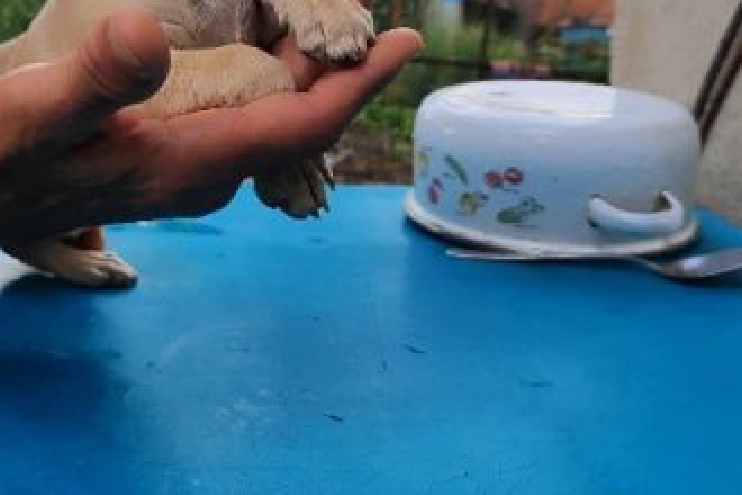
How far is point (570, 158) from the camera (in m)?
0.547
